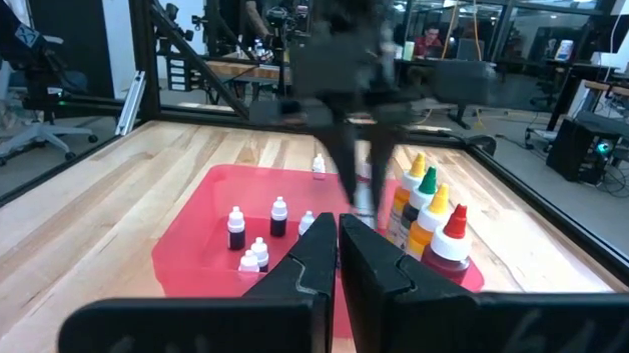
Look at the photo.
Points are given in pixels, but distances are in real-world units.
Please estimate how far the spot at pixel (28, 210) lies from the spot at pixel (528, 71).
Somewhere around 15.1 feet.

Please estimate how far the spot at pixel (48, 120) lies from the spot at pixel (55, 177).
Somewhere around 8.6 feet.

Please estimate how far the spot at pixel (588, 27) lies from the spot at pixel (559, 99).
Somewhere around 2.5 feet.

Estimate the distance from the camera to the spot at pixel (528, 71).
About 12.5 feet from the camera.

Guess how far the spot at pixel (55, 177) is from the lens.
Somewhere near 1.5 feet.

